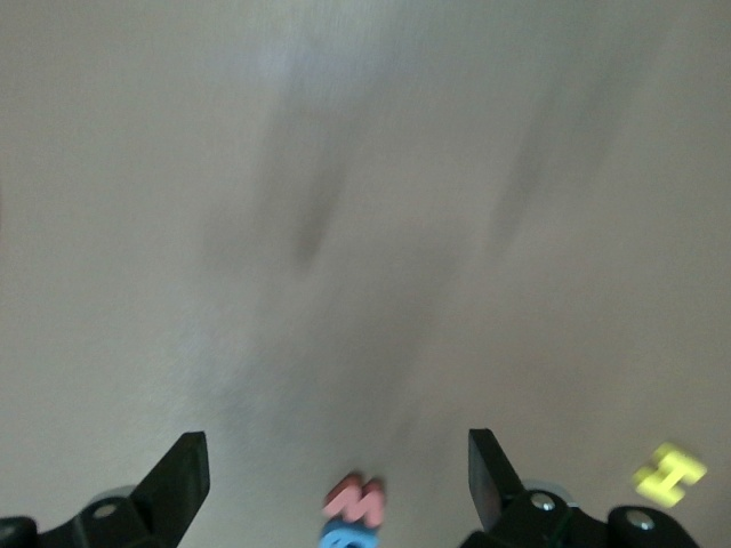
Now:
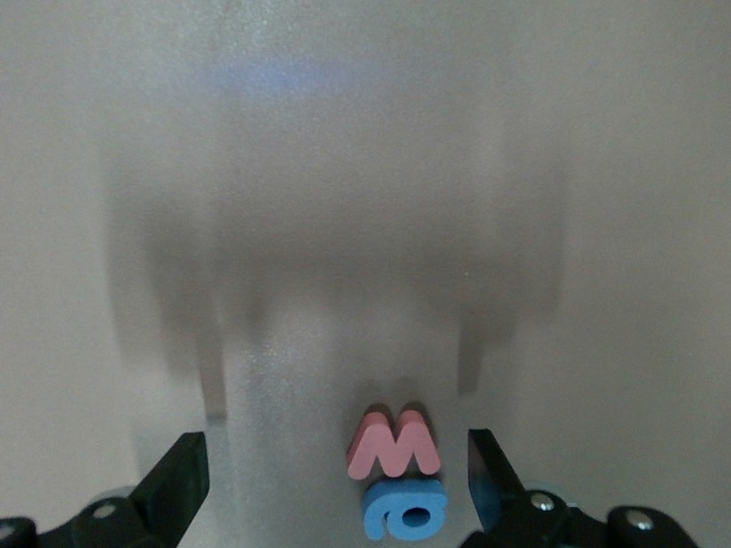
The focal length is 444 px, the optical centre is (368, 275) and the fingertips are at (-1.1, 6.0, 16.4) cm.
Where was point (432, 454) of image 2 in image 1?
[378, 514]
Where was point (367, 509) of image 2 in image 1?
[323, 537]
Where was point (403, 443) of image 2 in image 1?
[363, 502]
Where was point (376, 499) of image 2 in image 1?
[334, 530]
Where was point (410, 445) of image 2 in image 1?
[367, 505]
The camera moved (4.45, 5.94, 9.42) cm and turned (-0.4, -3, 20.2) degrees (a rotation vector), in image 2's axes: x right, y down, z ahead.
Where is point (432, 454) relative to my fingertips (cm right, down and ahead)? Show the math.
In image 1: (378, 514)
Lens distortion: small
With the camera's turn undone = (378, 514) rotated by (0.4, 3, -20.2) degrees = (483, 490)
Disparity in x = 483 - 432 = 51 px
Pixels from centre = 483 - 368 = 115 px
Depth = (focal length · move right - pixels from centre · move ahead) / disparity = (444 · 4.45 - 115 · 9.42) / 51 = (1975.8 - 1083.3) / 51 = 892.5 / 51 = 17.5 cm
Right of the camera = (x - centre x) · depth / focal length = (432 - 368) · 17.5 / 444 = 2.5 cm
Down from the camera = (y - centre y) · depth / focal length = (454 - 275) · 17.5 / 444 = 7.1 cm
Offset = (right, down, depth) - fingertips = (2.5, 7.1, 17.5) - (-1.1, 6.0, 16.4) = (3.6, 1.1, 1.1) cm
Between the fingers? maybe
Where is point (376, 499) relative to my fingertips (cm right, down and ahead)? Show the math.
In image 1: (334, 530)
Lens distortion: small
With the camera's turn undone = (334, 530) rotated by (0.4, 3, -20.2) degrees = (446, 519)
Disparity in x = 446 - 376 = 70 px
Pixels from centre = 446 - 368 = 78 px
Depth = (focal length · move right - pixels from centre · move ahead) / disparity = (444 · 4.45 - 78 · 9.42) / 70 = (1975.8 - 734.76) / 70 = 1241.04 / 70 = 17.7 cm
Right of the camera = (x - centre x) · depth / focal length = (376 - 368) · 17.7 / 444 = 0.3 cm
Down from the camera = (y - centre y) · depth / focal length = (499 - 275) · 17.7 / 444 = 8.9 cm
Offset = (right, down, depth) - fingertips = (0.3, 8.9, 17.7) - (-1.1, 6.0, 16.4) = (1.4, 2.9, 1.3) cm
Between the fingers? no
